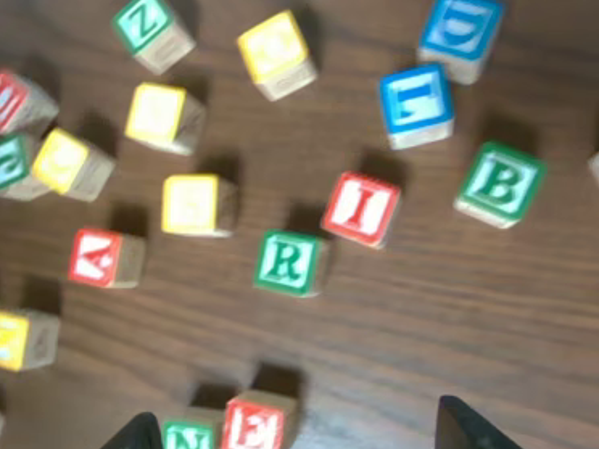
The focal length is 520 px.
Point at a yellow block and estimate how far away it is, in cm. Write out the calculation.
Location: (61, 156)
Endpoints: (46, 183), (72, 137)
Apparent size = sqrt((72 - 46)^2 + (183 - 137)^2) = 53 px
True size ≈ 3.2 cm
Depth = focal length * true size / apparent size = 520 * 3.2 / 53 = 31.4 cm
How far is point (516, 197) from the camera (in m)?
0.24
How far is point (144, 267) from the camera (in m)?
0.33
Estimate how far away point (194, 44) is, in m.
0.32
